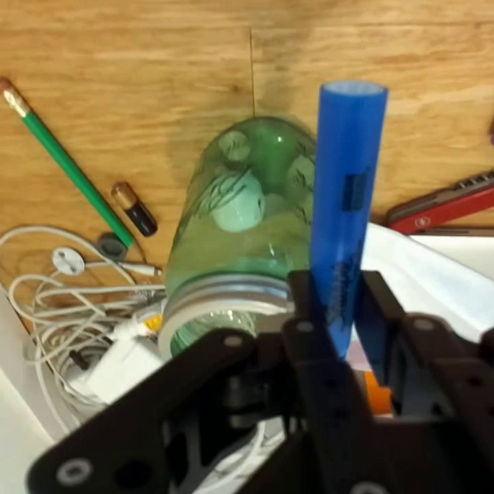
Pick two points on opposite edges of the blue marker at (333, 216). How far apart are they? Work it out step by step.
Physical size ≈ 1.6 cm
Opposite edges: (313, 214), (367, 220)
Size in the image = √((367 − 313)² + (220 − 214)²) = 54 px
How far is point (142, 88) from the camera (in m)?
0.332
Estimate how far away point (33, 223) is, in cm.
43.0
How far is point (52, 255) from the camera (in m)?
0.452
